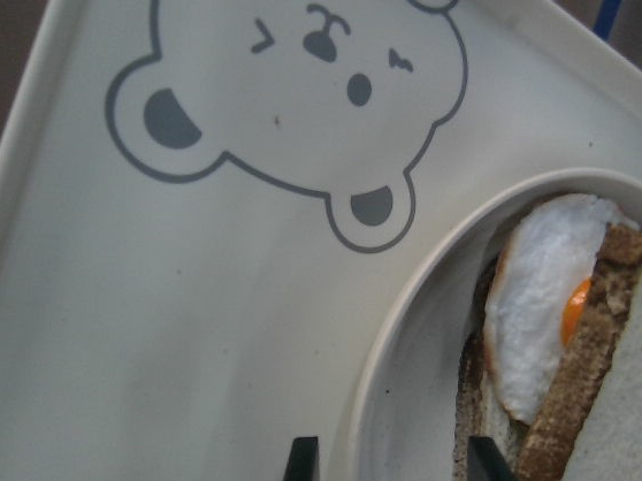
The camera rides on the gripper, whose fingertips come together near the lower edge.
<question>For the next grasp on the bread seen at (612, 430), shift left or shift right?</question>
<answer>I'm going with right.</answer>
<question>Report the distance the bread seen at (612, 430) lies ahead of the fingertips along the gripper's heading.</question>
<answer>Still 4 centimeters.</answer>
